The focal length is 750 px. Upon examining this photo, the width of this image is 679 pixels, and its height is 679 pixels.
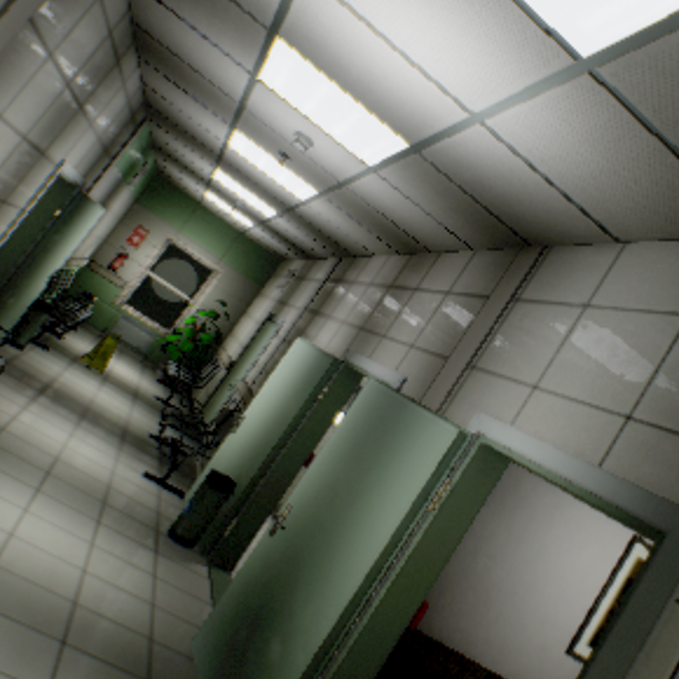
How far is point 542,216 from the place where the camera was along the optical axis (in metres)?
4.03

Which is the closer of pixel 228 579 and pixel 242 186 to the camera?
pixel 228 579

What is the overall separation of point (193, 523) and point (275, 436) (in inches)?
39.0

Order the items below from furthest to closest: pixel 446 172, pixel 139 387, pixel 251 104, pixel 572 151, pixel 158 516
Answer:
pixel 139 387
pixel 158 516
pixel 251 104
pixel 446 172
pixel 572 151

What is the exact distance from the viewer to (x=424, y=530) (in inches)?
146

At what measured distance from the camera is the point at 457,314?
16.9 ft

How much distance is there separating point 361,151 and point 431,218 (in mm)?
786

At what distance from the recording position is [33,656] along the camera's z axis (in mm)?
4019

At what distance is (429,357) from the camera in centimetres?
513

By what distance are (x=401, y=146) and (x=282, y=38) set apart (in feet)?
2.97

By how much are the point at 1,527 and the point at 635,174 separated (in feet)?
14.4

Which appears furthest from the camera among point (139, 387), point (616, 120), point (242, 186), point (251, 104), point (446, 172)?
point (139, 387)

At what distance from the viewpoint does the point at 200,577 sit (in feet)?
21.0

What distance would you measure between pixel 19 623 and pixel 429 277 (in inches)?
146

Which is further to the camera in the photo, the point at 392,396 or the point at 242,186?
the point at 242,186

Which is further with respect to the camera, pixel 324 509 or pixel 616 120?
pixel 324 509

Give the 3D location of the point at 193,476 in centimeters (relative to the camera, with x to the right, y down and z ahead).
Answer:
(-166, 162, 947)

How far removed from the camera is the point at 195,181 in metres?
12.8

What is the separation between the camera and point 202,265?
16.2 meters

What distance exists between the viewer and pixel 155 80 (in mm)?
7404

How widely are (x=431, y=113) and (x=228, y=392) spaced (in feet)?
27.0

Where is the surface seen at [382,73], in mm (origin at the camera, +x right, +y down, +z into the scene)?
(233, -1328, 3687)

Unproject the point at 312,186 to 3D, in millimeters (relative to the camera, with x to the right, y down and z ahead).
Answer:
(-211, -1478, 7229)
